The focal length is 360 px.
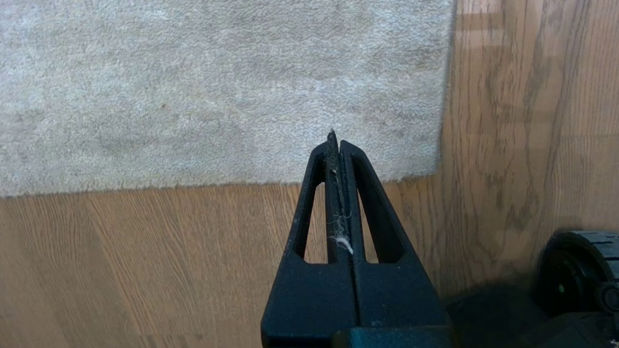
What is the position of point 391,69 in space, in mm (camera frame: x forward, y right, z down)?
(405, 93, -117)

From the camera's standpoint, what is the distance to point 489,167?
0.470 metres

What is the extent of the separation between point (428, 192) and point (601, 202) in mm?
234

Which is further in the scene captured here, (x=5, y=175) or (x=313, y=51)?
(x=5, y=175)

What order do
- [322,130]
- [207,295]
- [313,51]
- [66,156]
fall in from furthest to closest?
[207,295], [66,156], [322,130], [313,51]

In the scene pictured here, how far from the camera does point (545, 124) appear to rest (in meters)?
0.444

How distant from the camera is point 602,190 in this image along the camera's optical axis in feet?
1.564

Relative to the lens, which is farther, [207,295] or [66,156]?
[207,295]

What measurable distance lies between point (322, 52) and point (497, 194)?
0.989 feet

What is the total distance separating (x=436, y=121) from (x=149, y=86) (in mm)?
350

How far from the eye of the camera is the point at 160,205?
1.669 feet

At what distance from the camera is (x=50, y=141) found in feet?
1.537

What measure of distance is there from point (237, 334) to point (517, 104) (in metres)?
0.541

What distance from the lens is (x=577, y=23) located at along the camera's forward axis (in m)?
0.396

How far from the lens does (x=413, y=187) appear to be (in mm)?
487

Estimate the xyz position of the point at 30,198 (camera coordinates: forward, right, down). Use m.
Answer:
(0.516, -0.406, 0.035)

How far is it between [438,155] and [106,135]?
16.78 inches

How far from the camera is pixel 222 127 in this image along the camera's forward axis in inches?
17.65

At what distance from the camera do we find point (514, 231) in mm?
509

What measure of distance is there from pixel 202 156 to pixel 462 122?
0.332m

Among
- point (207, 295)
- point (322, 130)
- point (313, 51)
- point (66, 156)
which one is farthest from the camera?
point (207, 295)

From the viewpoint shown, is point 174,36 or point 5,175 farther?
point 5,175

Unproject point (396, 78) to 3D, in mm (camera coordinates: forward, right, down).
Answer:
(408, 100, -108)
